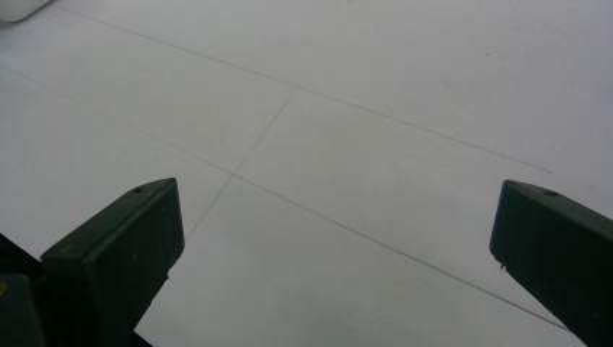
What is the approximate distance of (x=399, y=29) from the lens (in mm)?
284

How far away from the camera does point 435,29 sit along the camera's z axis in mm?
280

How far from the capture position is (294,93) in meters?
0.256

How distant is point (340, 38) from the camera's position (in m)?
0.285

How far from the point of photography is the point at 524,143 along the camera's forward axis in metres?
0.214

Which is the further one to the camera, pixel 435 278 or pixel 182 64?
pixel 182 64

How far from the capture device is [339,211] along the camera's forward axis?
0.201 meters

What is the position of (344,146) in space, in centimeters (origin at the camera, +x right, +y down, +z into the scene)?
(2.8, -1.9, 22.6)

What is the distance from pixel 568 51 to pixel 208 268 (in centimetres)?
32.0

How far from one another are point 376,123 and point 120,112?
210 millimetres

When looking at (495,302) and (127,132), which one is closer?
(495,302)

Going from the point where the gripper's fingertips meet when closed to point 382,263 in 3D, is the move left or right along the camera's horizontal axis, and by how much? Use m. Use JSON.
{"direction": "right", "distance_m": 0.036}

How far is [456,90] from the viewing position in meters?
0.243

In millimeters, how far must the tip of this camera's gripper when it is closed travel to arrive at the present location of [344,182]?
101

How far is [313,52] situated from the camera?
0.278 metres

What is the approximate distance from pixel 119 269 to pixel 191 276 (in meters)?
0.137

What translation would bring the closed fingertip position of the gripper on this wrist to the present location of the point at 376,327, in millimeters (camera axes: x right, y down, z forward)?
(29, 76, 55)

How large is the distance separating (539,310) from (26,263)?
0.306 meters

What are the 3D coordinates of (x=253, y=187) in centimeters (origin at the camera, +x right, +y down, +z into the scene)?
(-3.6, 1.0, 21.6)

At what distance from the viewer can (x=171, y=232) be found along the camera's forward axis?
0.086 metres

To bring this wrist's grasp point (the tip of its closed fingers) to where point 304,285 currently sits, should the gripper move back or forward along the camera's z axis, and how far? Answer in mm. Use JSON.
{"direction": "forward", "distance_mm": 69}

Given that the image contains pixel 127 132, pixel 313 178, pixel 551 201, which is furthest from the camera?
pixel 127 132

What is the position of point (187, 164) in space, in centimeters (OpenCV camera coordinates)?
(-8.7, -0.7, 23.0)

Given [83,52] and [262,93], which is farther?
[83,52]

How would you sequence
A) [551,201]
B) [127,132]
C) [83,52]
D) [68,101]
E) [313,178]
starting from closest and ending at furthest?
[551,201], [313,178], [127,132], [68,101], [83,52]

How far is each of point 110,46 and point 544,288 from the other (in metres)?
0.374

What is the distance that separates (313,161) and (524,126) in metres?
0.152
